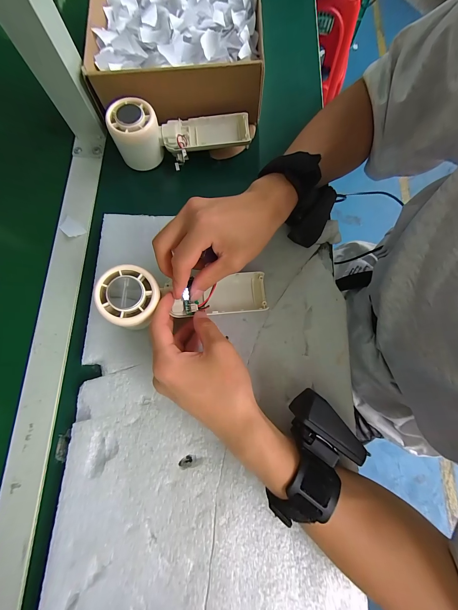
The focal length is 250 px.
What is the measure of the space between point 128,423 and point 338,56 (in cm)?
155.0

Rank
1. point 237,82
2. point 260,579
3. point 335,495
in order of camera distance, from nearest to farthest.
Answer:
1. point 335,495
2. point 260,579
3. point 237,82

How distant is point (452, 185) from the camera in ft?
0.67

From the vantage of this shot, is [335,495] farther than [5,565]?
No

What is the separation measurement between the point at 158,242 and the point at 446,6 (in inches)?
12.65

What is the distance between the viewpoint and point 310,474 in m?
0.19

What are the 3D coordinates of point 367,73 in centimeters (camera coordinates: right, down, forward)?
(15.0, -25.2, 27.1)

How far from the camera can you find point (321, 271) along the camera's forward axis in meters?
0.29

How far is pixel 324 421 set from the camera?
0.21 m

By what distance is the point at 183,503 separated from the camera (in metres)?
0.23

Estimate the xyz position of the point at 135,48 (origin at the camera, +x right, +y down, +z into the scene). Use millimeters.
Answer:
(-111, -303, 295)

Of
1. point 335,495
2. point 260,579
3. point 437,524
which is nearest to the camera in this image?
point 335,495

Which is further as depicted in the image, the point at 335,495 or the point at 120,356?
the point at 120,356

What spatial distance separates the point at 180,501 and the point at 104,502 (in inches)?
2.77

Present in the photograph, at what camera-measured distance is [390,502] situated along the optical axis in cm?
21.1

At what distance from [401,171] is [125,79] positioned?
1.108 ft

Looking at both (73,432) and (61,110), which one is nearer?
(73,432)

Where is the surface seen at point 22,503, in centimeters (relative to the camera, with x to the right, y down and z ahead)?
(-20.1, 19.3, 24.3)

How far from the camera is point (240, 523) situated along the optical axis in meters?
0.23

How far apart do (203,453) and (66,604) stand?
0.530ft

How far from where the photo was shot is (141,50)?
0.30m

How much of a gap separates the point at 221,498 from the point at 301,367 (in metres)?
0.14

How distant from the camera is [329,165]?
28.7 cm
